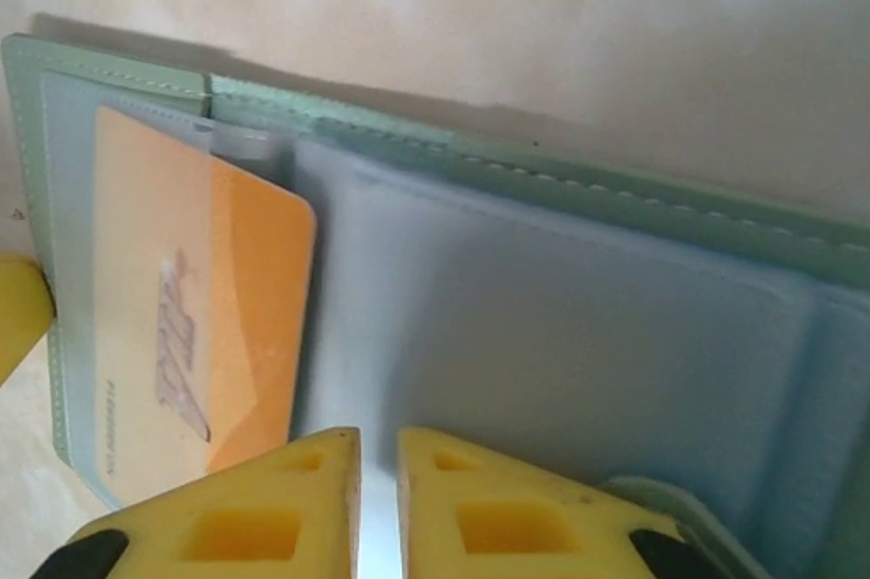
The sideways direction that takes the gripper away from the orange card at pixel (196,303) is right.
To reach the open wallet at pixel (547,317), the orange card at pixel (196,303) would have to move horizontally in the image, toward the right.
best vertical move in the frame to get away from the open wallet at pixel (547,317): down
